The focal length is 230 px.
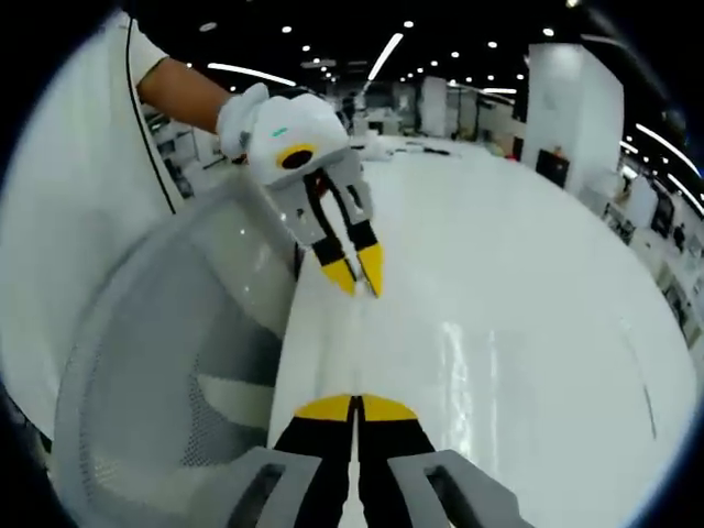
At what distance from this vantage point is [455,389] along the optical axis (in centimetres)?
19.4

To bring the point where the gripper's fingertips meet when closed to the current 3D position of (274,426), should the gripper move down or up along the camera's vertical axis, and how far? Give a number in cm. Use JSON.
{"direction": "down", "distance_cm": 7.7}

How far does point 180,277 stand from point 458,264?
15.21 inches

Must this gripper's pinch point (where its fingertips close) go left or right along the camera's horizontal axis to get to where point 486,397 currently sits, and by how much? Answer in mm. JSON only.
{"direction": "right", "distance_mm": 123}

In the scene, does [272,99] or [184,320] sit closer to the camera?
[272,99]

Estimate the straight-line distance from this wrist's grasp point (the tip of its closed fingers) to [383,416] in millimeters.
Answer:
42

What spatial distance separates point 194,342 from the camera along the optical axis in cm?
21.3

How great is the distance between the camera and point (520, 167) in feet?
3.27

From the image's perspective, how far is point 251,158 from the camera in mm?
127

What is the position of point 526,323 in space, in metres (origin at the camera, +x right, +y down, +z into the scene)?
(0.231, 0.059, 0.243)

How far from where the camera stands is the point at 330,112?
0.13 meters

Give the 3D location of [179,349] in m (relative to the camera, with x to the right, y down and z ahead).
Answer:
(-0.188, 0.075, 0.193)

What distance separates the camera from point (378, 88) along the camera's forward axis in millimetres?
3454

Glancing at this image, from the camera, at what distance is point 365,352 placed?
9.19 inches

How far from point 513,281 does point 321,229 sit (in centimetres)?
30.1

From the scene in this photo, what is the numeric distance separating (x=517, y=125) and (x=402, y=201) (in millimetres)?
3348

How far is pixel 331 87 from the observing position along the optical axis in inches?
139.07

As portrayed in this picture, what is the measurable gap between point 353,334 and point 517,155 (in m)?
3.33

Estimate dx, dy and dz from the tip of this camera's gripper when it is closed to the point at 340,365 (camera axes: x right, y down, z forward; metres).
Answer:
(-0.024, 0.031, 0.094)

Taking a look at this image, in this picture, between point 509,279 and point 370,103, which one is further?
point 370,103

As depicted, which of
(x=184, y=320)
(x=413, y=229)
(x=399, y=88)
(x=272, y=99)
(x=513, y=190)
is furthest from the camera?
(x=399, y=88)

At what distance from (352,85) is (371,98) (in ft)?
1.62

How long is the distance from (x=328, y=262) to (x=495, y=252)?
317 mm

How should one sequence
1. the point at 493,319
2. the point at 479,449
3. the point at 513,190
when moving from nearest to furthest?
the point at 479,449 → the point at 493,319 → the point at 513,190

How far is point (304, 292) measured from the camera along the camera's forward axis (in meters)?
0.30

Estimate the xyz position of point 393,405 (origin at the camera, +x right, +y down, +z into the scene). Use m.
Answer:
(0.018, 0.057, 0.094)

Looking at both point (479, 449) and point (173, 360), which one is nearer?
point (479, 449)
